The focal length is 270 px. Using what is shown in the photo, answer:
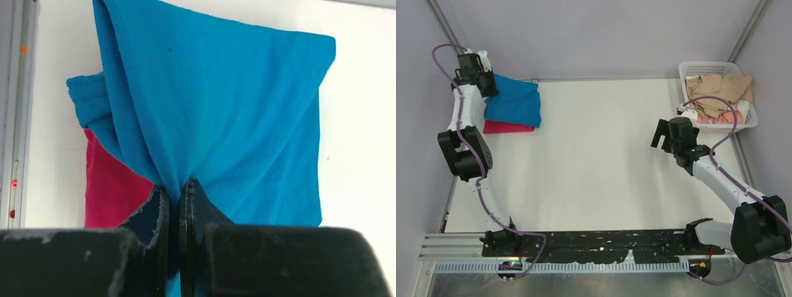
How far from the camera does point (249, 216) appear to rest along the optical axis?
0.263 metres

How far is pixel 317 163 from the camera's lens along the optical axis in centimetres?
31.0

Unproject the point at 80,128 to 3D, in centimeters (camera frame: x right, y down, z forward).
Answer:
(-12.9, -2.1, 28.5)

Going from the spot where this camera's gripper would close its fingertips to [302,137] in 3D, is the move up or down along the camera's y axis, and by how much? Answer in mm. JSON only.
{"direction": "up", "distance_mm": 31}

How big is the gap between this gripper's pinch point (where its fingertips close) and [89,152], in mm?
172

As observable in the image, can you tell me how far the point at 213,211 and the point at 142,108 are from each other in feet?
0.200

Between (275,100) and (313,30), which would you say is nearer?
(275,100)

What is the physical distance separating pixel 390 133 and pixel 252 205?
20.2 centimetres

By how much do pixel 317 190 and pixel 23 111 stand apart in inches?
13.44

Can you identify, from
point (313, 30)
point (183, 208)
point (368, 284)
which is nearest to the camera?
point (368, 284)

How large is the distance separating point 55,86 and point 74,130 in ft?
0.171

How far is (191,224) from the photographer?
0.264 feet

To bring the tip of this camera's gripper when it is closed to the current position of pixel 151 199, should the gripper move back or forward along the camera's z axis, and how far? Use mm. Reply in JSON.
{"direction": "back", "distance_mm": 44}

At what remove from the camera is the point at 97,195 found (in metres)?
0.272

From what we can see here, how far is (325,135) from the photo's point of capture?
31.9cm

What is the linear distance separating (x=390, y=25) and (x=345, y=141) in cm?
14.7

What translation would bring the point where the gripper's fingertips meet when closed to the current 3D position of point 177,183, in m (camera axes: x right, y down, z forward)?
(0.001, -0.002, -0.024)

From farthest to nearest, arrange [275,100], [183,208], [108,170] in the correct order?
[108,170]
[275,100]
[183,208]

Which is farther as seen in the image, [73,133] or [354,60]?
[354,60]

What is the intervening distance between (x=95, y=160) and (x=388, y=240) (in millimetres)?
359

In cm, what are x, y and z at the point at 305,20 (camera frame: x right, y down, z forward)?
(12.2, -14.6, 31.0)

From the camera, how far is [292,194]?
0.296 m

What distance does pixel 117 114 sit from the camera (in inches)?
4.99

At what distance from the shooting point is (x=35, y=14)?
0.903ft

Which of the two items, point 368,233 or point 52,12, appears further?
point 368,233

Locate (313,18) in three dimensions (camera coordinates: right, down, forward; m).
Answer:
(0.133, -0.149, 0.311)

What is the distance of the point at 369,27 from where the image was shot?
321 millimetres
